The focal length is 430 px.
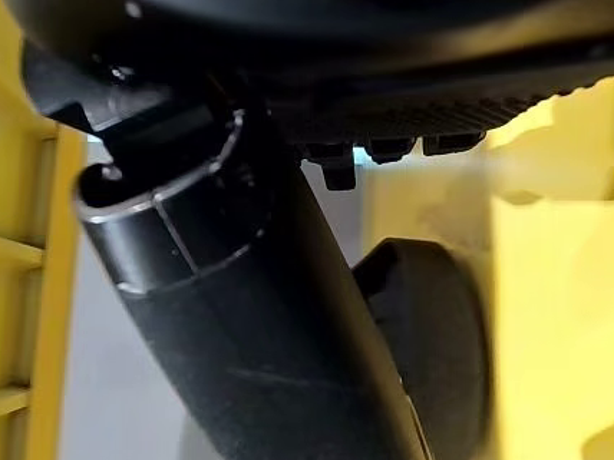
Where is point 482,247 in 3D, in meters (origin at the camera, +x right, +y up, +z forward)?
(0.090, -0.009, 0.217)

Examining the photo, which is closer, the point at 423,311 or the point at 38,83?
the point at 38,83

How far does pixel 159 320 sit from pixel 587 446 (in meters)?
0.15

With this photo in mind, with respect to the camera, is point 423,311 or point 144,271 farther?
point 423,311

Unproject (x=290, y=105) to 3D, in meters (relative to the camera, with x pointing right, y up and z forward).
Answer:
(-0.002, 0.019, 0.067)

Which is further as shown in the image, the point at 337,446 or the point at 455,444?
the point at 455,444

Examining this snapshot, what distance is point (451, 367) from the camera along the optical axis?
198mm

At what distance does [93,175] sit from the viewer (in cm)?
6.3

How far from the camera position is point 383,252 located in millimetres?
232

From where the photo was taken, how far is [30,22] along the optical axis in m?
0.06

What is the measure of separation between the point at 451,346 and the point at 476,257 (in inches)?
1.99

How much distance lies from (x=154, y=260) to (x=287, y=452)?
3.3 centimetres

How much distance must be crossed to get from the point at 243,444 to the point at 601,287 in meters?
0.13

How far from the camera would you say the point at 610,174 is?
13.5 cm

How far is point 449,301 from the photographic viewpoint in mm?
211

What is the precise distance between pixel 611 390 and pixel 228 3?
5.99 inches

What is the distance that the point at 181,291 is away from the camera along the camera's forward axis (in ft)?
0.18

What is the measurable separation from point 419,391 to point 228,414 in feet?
0.51

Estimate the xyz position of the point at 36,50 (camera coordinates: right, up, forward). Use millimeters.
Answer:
(-34, 23, 59)

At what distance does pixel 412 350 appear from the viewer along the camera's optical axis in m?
0.20

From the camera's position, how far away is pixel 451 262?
23.2 centimetres
